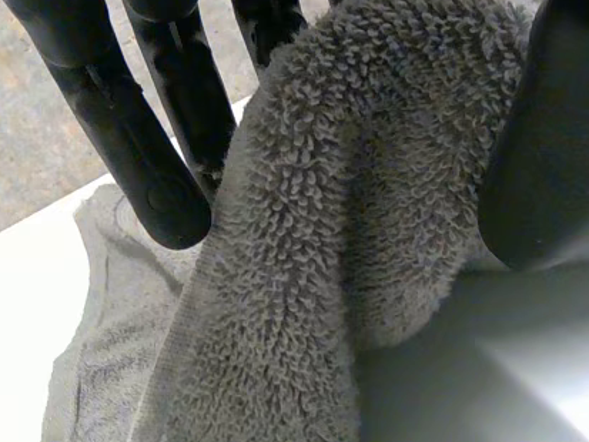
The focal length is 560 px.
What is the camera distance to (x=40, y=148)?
0.690 meters

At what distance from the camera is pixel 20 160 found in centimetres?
68.7

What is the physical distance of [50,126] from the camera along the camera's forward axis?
0.685 meters

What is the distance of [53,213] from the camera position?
658 mm

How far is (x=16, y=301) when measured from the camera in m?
0.454

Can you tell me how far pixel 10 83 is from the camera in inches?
26.02

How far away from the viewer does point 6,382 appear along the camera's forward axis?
13.91 inches
